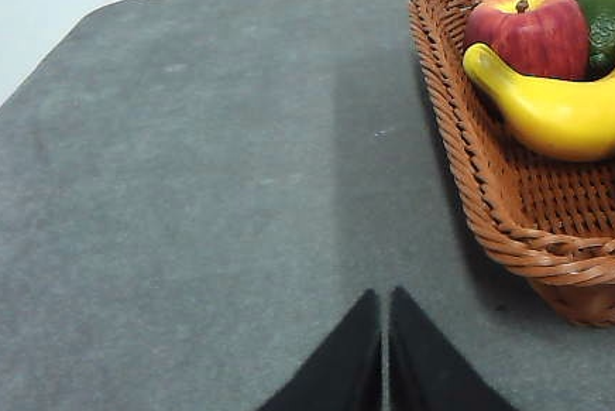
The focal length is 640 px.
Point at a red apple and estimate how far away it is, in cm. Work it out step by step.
Pixel: (533, 24)
Edge pixels: (467, 20), (589, 35)
Apparent span = √((589 − 467)² + (35 − 20)²) = 123 px
Actual span ≈ 6.7 cm
Distance from the camera = focal length × actual span ÷ apparent span = 640 × 6.7 ÷ 123 = 34.9 cm
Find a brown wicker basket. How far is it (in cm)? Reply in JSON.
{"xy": [549, 219], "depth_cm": 30.0}
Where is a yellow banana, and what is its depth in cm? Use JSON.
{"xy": [567, 120], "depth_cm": 30.0}
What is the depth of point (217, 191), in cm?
36.9
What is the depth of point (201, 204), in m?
0.362
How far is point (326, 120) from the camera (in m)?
0.424
